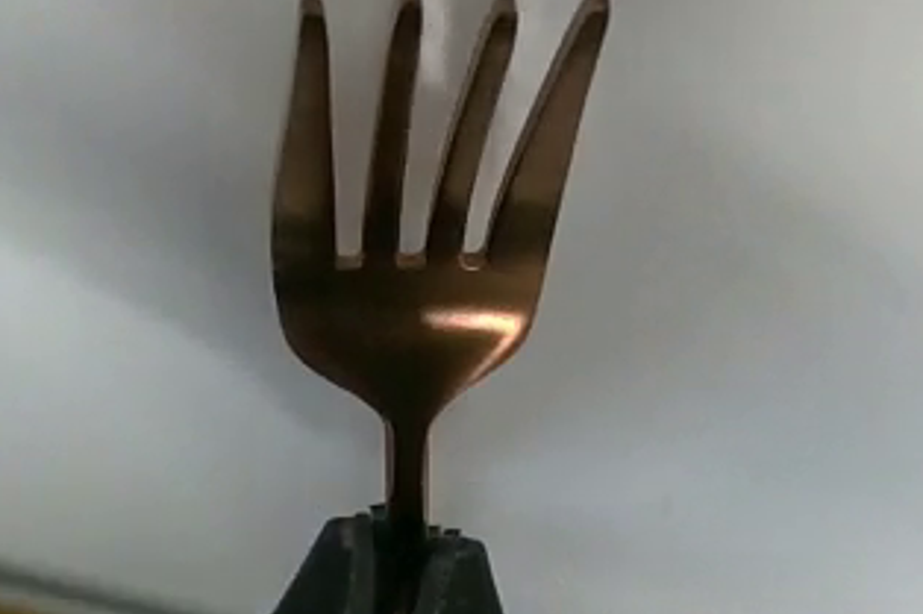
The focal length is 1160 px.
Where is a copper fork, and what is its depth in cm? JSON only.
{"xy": [401, 330], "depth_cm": 12.0}
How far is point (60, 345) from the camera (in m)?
0.137
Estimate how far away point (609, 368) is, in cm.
15.4
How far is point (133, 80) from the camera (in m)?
0.110
